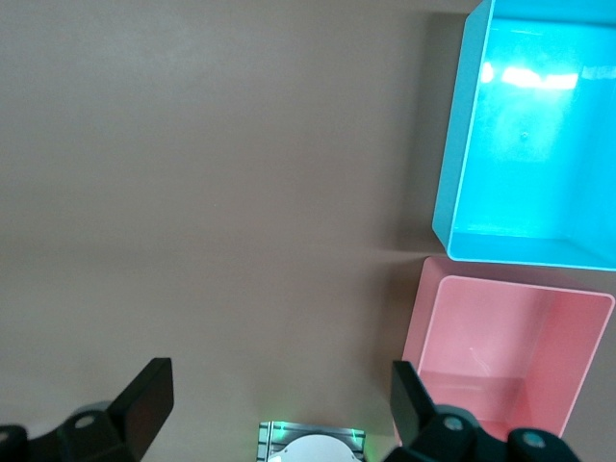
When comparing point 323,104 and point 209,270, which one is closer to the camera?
point 323,104

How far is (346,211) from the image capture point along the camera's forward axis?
21.19 inches

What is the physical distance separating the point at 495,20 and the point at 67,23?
1.789ft

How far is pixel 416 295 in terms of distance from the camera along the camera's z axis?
0.577m

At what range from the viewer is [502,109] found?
0.502 meters

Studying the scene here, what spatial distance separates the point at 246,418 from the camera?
2.106ft

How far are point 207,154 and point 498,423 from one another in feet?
2.131

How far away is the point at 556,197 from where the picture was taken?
53.6 centimetres

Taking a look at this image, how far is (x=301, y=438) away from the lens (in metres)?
0.658

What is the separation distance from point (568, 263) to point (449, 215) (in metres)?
0.164

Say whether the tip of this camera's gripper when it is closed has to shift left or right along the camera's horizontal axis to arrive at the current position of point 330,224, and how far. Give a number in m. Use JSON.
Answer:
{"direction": "right", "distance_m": 0.040}

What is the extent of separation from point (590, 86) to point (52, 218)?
0.773 m

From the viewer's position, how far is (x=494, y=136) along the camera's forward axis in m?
0.512

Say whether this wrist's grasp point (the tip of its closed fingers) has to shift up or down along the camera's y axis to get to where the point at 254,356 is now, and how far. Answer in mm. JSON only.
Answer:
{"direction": "down", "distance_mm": 143}

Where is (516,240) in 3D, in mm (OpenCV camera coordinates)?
(300, 11, 540)

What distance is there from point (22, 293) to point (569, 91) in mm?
848

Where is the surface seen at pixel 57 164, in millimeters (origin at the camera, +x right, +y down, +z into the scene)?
(-355, -96, 518)

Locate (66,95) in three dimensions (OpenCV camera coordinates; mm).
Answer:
(-325, -183, 493)

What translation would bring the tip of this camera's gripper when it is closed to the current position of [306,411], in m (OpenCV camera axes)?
(0.004, 0.248, 0.474)

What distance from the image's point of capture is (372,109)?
49.8cm

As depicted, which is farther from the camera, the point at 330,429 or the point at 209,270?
the point at 330,429

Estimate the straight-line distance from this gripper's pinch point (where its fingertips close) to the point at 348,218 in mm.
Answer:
391

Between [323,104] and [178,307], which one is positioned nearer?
[323,104]

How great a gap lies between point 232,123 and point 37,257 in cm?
36.3

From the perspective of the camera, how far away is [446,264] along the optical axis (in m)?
0.524
